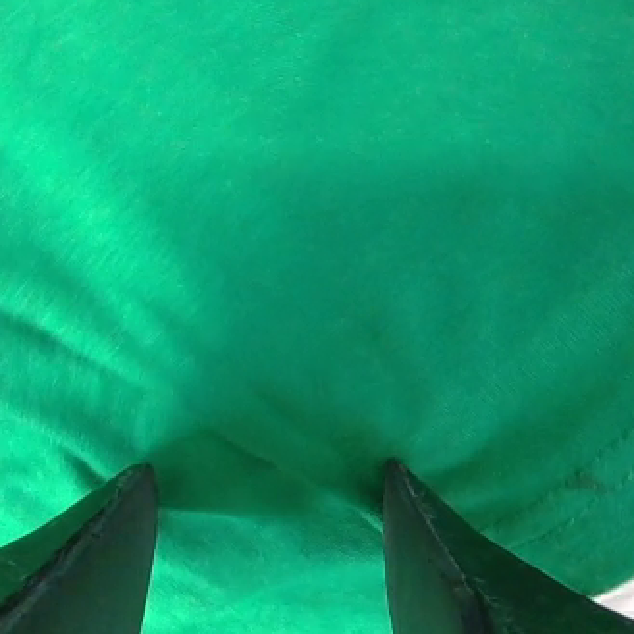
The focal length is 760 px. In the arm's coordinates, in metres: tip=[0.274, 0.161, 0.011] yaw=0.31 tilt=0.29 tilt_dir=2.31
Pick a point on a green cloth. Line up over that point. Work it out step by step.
Green cloth: at (35, 212)
Where the gripper would land: (266, 484)
Error right in the image ≈ -0.039 m
Error up in the image ≈ 0.053 m
Image right, in the arm's axes = (cos(yaw), sin(yaw)) = (cos(0.31), sin(0.31)) = (0.952, 0.305)
Image up, in the arm's axes = (-sin(yaw), cos(yaw)) = (-0.305, 0.952)
Move = error right × image right + error up × image up = -0.039 × (0.952, 0.305) + 0.053 × (-0.305, 0.952) = (-0.053, 0.039) m
New position = tip + move = (0.274, 0.161) + (-0.053, 0.039) = (0.221, 0.200) m
Length of the move = √((-0.053)² + 0.039²) = 0.066 m
Lined up to begin with (within 0.02 m)? 0.066 ≥ 0.02, so no
